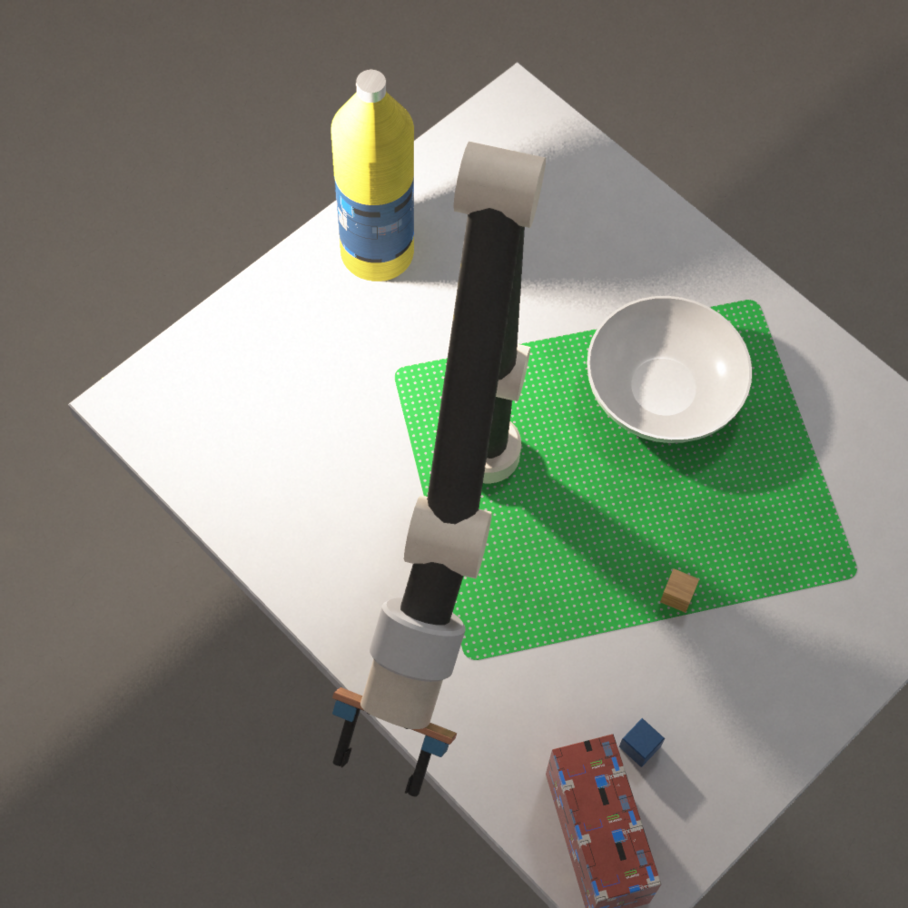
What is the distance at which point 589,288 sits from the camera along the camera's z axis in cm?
194.4

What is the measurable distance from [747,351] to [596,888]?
2.090 feet

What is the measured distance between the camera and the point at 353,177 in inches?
69.52

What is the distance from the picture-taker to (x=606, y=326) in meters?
1.870

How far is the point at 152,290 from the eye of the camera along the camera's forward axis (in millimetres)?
2941

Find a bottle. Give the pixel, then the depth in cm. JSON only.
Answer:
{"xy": [374, 181], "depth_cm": 176.3}

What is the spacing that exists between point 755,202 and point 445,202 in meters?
1.216

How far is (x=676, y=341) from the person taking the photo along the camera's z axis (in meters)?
1.902

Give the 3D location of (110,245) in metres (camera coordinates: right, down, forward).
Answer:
(-0.623, -0.378, 2.981)

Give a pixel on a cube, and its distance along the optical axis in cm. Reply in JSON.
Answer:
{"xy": [641, 742], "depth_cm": 166.7}

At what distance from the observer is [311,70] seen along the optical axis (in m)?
3.170

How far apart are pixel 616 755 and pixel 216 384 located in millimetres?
632

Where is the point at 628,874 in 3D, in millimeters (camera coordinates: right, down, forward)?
(165, 396, 1549)

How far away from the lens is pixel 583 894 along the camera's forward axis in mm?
1615

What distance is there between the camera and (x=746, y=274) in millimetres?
1958

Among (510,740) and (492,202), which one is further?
(510,740)

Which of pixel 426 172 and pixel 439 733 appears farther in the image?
pixel 426 172

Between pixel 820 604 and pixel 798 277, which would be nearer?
pixel 820 604

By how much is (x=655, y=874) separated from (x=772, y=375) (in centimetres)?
62.4
